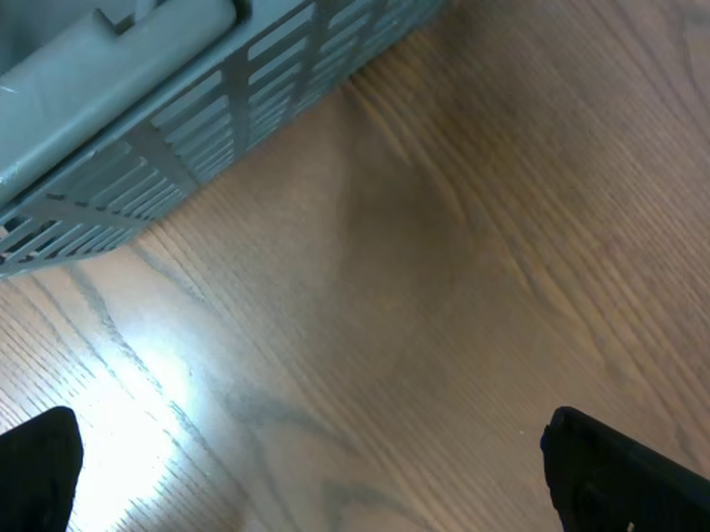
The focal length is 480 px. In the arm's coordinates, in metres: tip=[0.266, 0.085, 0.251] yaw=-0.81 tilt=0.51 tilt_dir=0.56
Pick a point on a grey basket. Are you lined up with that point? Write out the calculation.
Grey basket: at (108, 138)
Where the gripper would land: (266, 326)
Gap right in the image: about -0.048 m
Gap up in the image: about 0.068 m
Image right, in the arm's axes = (cos(yaw), sin(yaw)) = (cos(-0.81), sin(-0.81)) = (0.689, -0.724)
Image up, in the arm's axes = (-sin(yaw), cos(yaw)) = (0.724, 0.689)
Move = gap right * image right + gap up * image up = -0.048 * (0.689, -0.724) + 0.068 * (0.724, 0.689) = (0.016, 0.082) m
New position = tip + move = (0.266, 0.085) + (0.016, 0.082) = (0.282, 0.167) m
Length of the move = sqrt(0.016^2 + 0.082^2) = 0.084 m
Lined up (within 0.02 m)? 0.084 >= 0.02, so no
